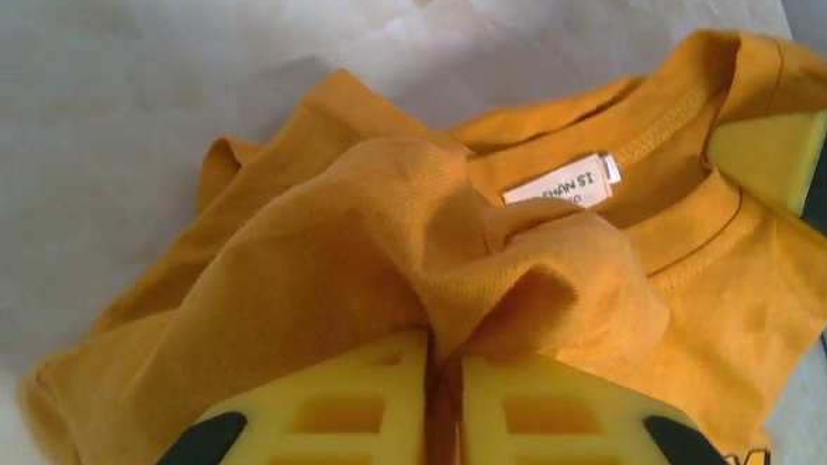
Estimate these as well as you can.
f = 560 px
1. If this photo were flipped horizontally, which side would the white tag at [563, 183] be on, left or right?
left
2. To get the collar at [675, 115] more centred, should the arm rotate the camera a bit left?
no
